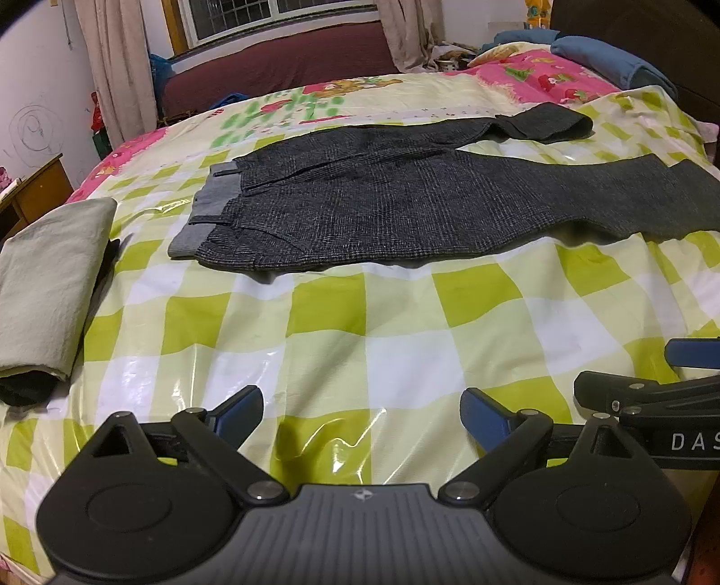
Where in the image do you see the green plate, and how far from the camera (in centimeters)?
Not in frame.
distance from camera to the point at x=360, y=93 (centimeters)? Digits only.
75.1
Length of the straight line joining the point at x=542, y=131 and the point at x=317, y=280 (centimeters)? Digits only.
52.7
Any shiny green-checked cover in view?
Yes.
